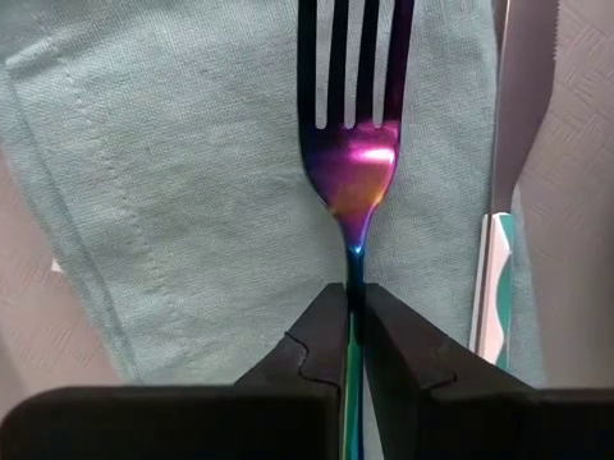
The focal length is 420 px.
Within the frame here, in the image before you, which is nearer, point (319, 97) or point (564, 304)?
point (319, 97)

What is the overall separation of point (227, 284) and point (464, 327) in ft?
0.235

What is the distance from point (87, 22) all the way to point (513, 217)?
0.123 meters

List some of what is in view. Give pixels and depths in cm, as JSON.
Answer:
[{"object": "napkin", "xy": [164, 192], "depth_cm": 11.3}, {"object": "knife", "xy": [499, 230], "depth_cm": 11.6}]

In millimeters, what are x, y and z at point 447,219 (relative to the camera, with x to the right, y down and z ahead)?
(40, -3, 116)

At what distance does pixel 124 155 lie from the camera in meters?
0.110

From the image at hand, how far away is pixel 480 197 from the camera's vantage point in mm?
115

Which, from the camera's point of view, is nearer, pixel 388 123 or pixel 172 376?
pixel 388 123

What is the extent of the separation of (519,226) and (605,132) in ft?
0.112

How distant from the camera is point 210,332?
122 mm

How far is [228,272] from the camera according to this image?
4.67 inches

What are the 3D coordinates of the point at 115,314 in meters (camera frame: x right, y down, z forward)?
(-0.055, 0.025, 0.121)

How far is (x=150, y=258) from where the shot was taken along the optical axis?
0.384 ft

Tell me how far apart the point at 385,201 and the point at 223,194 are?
0.045 meters

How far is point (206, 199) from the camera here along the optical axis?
0.375 feet

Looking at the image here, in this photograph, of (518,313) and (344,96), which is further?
(518,313)

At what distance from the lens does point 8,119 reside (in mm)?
105

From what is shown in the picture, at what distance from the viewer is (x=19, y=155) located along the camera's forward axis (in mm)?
107
